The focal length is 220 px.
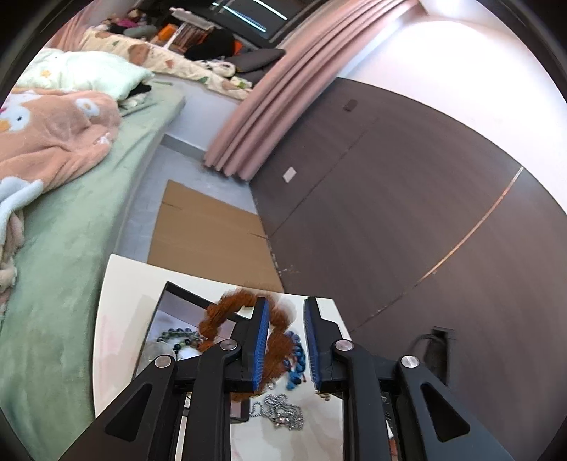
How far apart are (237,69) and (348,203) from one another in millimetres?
1332

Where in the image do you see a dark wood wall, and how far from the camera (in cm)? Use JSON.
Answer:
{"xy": [408, 213], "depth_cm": 72.3}

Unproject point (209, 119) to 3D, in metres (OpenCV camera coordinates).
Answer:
(-0.538, -0.906, 1.299)

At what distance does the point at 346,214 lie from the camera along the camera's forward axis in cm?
94.6

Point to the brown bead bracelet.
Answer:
(245, 319)

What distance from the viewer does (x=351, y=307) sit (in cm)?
80.7

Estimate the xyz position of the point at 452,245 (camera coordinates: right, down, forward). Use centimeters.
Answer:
(55.3, -0.4, 56.7)

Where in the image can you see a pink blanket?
(53, 142)

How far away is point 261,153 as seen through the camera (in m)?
1.500

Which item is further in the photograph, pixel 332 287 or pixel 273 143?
pixel 273 143

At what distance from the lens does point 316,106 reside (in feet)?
4.448

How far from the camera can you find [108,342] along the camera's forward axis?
148mm

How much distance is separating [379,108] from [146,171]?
1342 mm

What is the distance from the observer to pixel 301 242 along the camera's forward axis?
1.118 metres

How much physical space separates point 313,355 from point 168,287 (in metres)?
0.167

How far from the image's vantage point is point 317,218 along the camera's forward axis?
1.073m

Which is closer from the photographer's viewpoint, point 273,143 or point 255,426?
point 255,426

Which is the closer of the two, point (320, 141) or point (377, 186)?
point (377, 186)

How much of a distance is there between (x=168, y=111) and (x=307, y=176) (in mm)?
833

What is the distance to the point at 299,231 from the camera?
3.768 ft

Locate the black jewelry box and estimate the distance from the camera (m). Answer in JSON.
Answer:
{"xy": [184, 319], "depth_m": 0.224}
